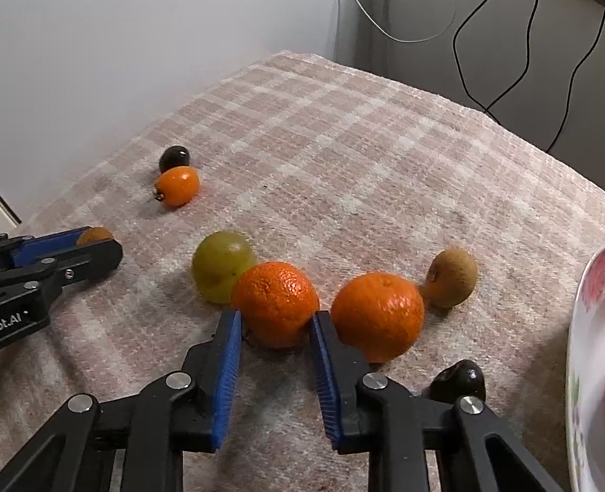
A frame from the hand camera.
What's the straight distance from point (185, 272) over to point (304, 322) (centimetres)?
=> 7.7
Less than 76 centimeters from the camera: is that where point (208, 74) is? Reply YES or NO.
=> YES.
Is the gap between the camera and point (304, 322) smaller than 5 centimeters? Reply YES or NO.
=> NO.
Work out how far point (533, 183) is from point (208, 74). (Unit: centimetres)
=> 33.1
